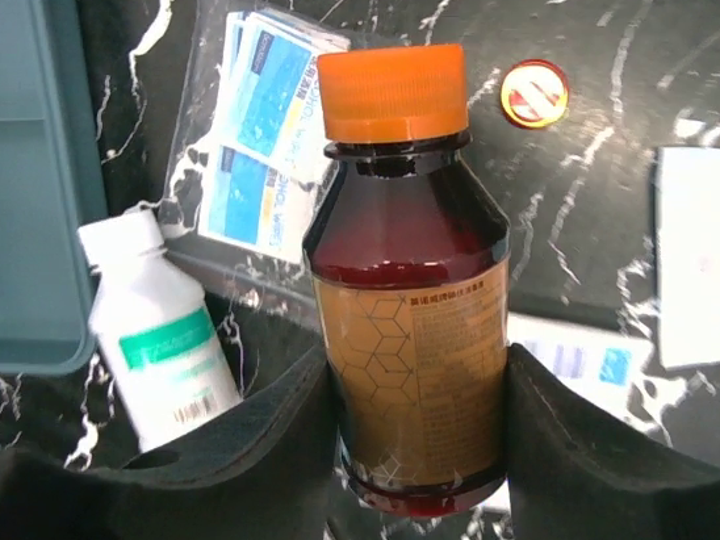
Query: Seen from the reverse side of a transparent slide of this photo, which side of the orange-capped bottle at x=405, y=242 is the white bottle at x=150, y=319 on: right or left?
Result: right
Query: Using a heat-style depth colormap where near is light and far is dark, would the orange-capped bottle at x=405, y=242 or the white bottle at x=150, y=319 be the lighter patch? Answer the orange-capped bottle at x=405, y=242 or the white bottle at x=150, y=319.
Result: the orange-capped bottle
Query: Moving at the same steady speed straight from the camera, which could the gripper reach last, the orange-capped bottle at x=405, y=242 or the white bottle at x=150, y=319?
Result: the white bottle
Query: If the white bottle at x=150, y=319 stays put and the orange-capped bottle at x=405, y=242 is nudged so they touch, which way is the orange-capped bottle at x=405, y=242 nudged, left or right, as the camera sees it?
Result: left
